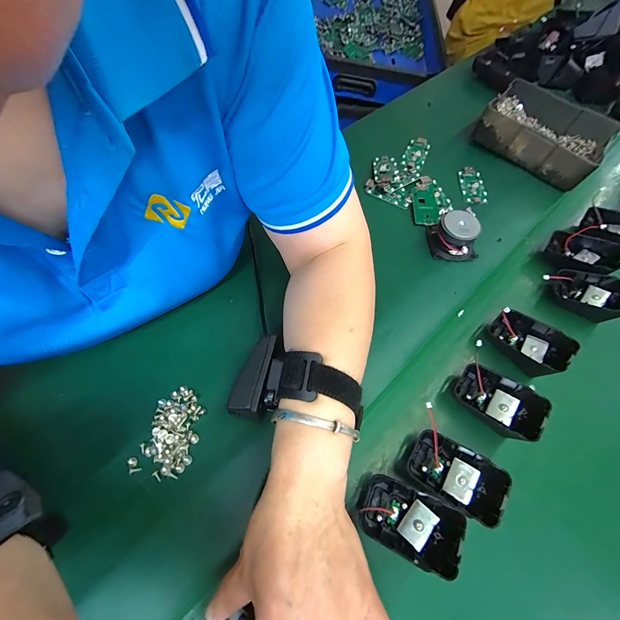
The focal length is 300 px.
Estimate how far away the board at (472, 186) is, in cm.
41.4
